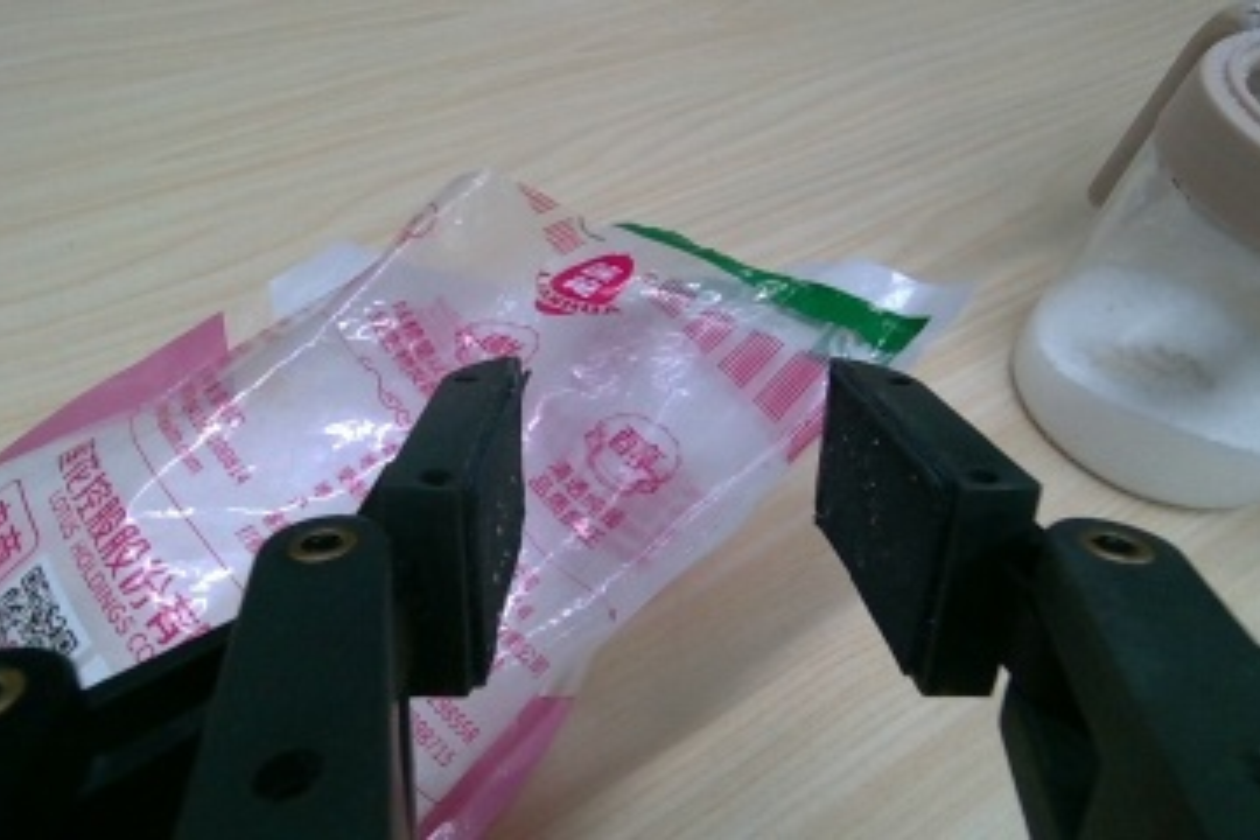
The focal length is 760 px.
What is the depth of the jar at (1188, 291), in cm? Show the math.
Real size ≈ 10.6 cm
Edge pixels: (1188, 78), (1188, 505)
Apparent size = 505 - 78 = 427 px
Distance = focal length × real size / apparent size = 760 × 10.6 / 427 = 18.9 cm
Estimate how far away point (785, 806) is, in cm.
15.4
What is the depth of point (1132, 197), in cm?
17.9
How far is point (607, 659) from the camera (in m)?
0.171
